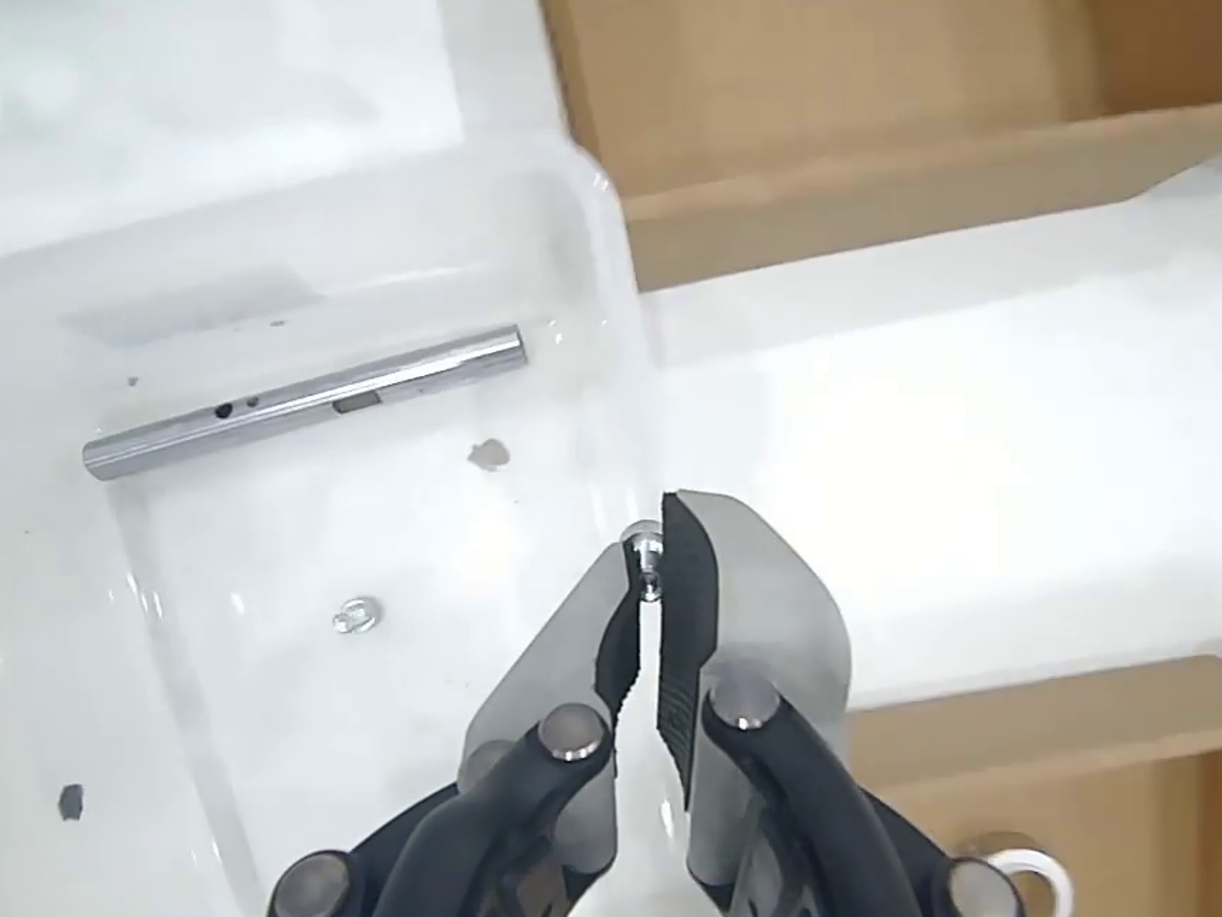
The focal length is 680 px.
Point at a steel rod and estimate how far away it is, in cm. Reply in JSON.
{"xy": [300, 403], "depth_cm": 23.1}
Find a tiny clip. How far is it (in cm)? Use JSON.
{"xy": [354, 615], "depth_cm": 24.7}
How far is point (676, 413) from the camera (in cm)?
25.3
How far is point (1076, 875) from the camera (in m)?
0.274
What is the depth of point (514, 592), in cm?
25.4
